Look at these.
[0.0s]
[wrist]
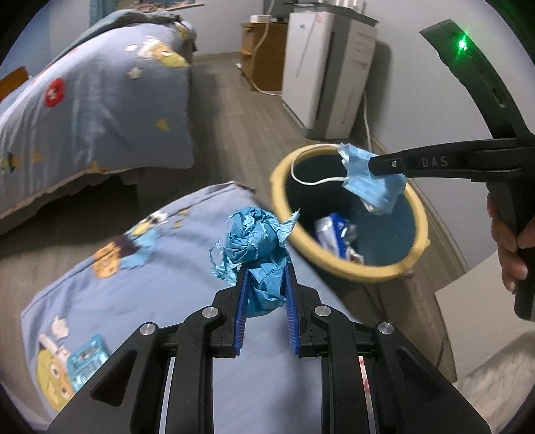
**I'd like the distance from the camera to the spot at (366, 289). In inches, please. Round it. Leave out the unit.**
18

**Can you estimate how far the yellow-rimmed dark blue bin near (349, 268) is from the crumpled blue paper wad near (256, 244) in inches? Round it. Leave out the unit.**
6

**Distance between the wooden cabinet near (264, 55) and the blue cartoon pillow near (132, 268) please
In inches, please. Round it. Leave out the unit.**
52

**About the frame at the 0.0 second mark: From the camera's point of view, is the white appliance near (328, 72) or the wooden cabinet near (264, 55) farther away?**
wooden cabinet

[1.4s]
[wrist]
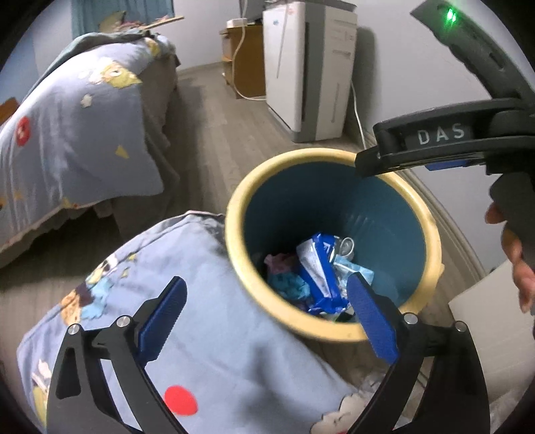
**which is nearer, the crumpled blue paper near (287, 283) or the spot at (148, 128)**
crumpled blue paper near (287, 283)

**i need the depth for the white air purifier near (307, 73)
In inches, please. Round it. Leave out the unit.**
22

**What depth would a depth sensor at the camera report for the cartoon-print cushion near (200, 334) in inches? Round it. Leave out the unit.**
6

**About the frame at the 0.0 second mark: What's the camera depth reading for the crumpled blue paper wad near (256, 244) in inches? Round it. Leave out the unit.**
5

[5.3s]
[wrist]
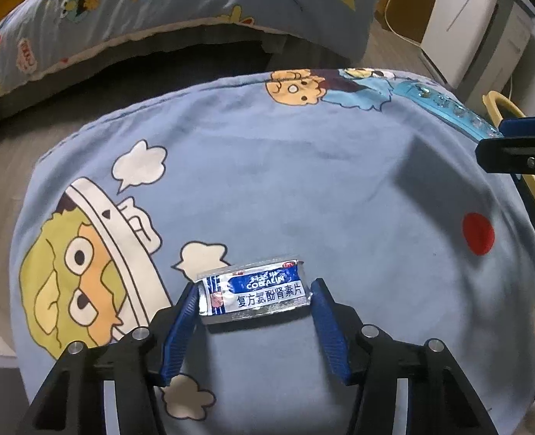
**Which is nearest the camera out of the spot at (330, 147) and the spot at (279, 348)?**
spot at (279, 348)

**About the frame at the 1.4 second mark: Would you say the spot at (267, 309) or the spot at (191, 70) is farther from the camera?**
spot at (191, 70)

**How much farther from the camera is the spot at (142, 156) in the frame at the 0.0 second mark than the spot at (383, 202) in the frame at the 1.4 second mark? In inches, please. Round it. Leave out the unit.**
5

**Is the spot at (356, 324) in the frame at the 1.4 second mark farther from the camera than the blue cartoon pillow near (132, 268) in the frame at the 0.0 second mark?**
no

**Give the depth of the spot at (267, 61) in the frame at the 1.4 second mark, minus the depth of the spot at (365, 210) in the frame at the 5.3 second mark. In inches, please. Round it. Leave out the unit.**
23

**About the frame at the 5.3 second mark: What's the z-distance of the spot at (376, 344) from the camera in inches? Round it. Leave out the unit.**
3

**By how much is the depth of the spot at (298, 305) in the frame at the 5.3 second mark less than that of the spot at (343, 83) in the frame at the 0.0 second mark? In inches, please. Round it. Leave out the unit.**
21

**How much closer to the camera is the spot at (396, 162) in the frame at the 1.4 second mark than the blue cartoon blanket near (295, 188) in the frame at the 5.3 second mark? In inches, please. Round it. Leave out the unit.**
3

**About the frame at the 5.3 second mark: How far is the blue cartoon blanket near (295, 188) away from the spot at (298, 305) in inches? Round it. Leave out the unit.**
3

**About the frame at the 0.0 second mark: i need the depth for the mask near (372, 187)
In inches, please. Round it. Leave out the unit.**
7

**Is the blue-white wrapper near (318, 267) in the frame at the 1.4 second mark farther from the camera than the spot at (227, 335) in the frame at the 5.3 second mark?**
yes

